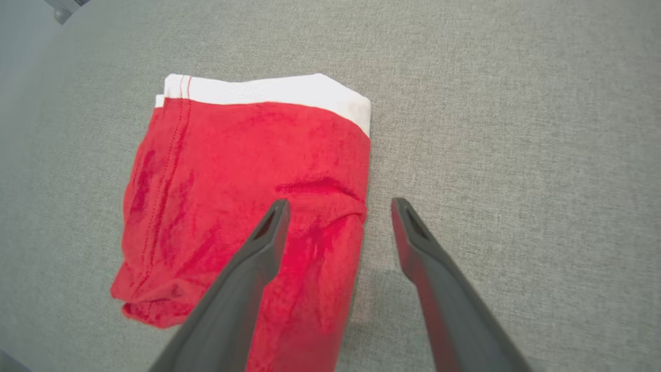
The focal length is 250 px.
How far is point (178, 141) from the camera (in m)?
0.167
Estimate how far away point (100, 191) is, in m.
0.226
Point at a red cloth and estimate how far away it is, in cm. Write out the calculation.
Position in the image: (230, 156)
Edge pixels: (123, 214), (359, 250)
Size in the image = √((359 - 123)² + (250 - 214)²) = 239 px
Actual size ≈ 15.2 cm
Distance = focal length · actual size / size in the image = 250 · 15.2 / 239 = 15.9 cm
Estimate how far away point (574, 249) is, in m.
0.141
